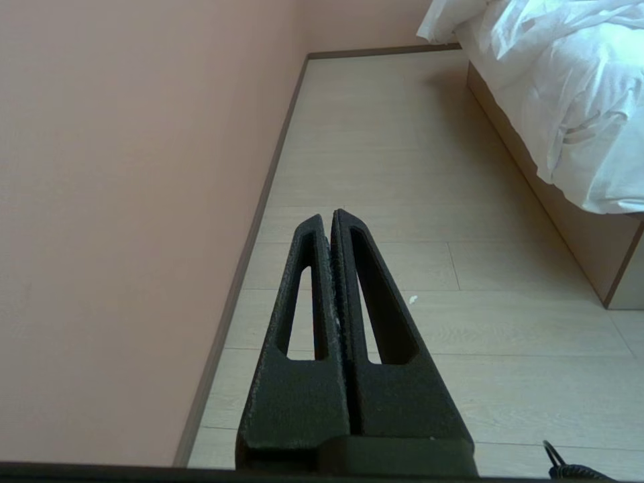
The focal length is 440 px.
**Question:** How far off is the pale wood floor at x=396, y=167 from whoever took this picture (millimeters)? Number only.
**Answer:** 1638

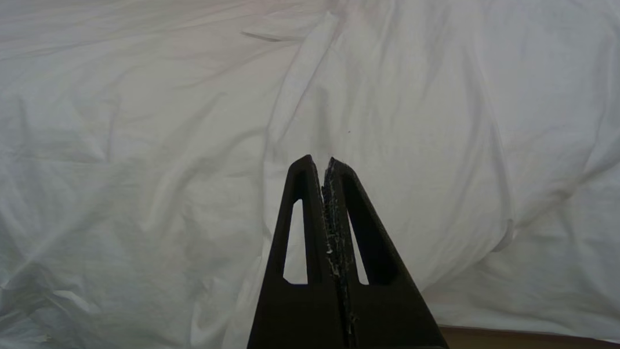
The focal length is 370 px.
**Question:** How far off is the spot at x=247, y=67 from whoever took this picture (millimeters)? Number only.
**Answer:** 471

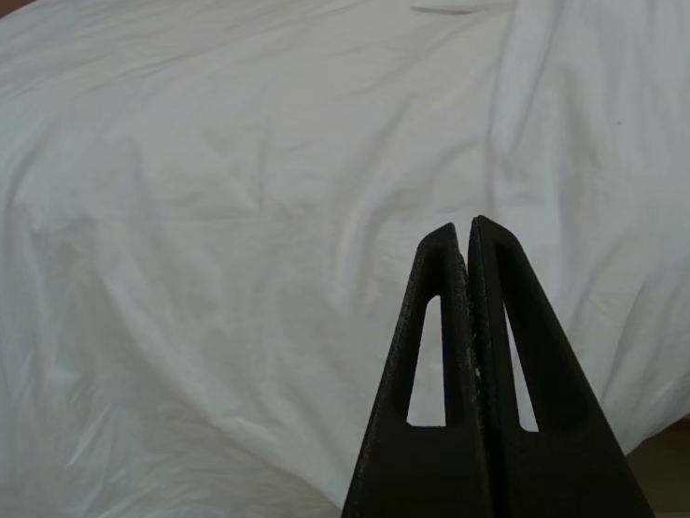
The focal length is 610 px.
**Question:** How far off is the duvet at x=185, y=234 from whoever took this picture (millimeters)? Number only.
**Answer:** 491

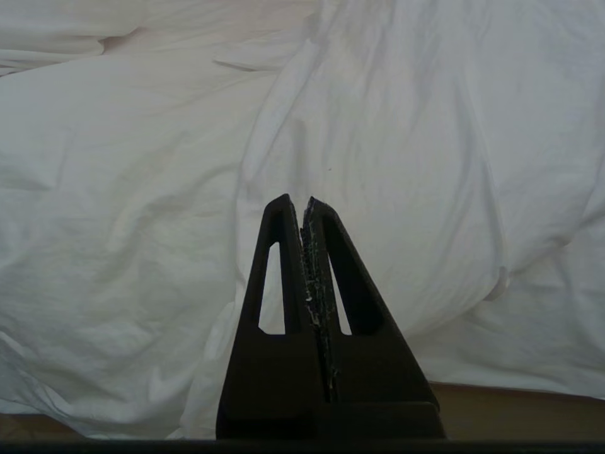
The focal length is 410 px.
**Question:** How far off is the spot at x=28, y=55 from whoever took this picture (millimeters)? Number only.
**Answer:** 500

